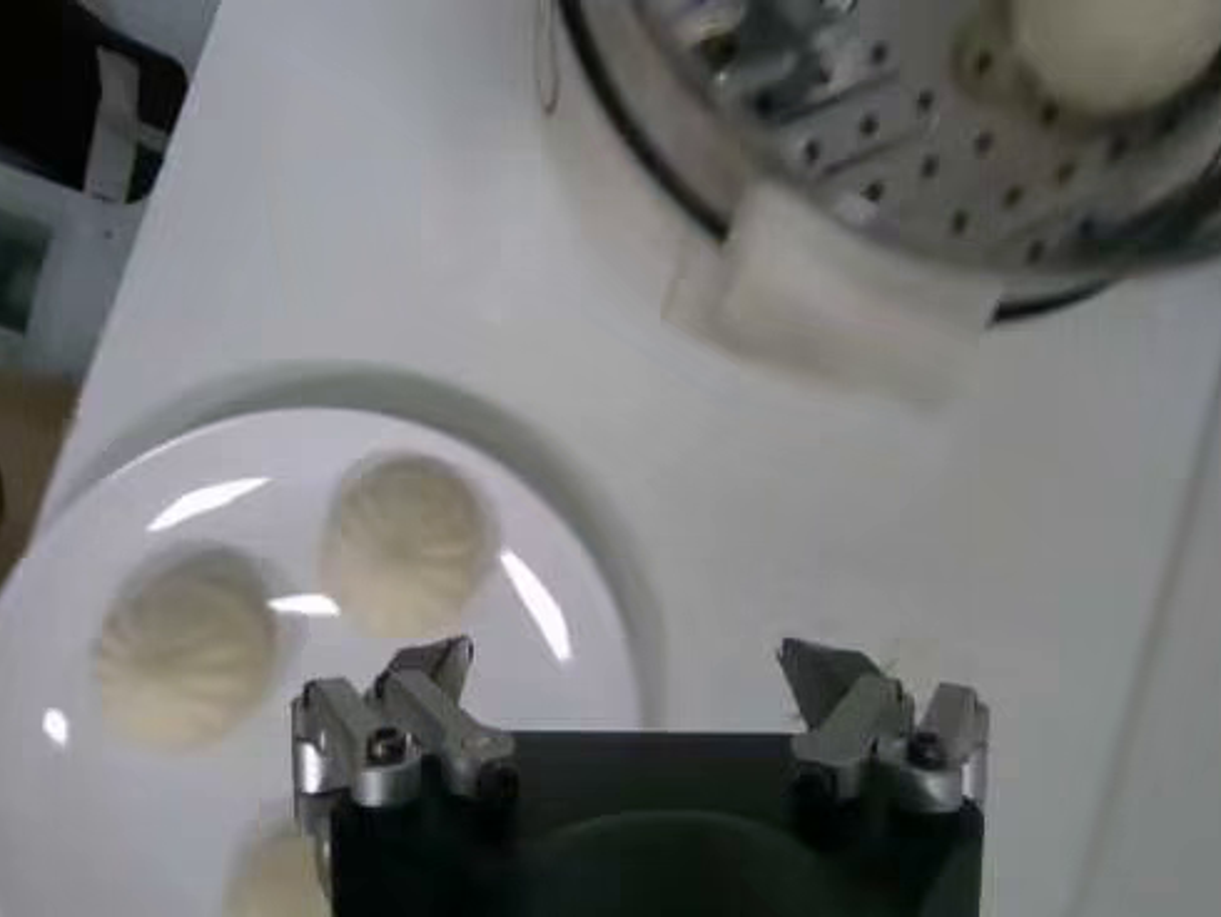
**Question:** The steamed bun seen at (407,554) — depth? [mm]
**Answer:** It's about 381 millimetres away.

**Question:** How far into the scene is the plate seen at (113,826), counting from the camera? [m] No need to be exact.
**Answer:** It's roughly 0.40 metres from the lens.

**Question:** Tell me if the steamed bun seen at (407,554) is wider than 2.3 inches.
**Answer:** Yes

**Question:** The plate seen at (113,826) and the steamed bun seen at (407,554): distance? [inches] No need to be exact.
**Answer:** My estimate is 8 inches.

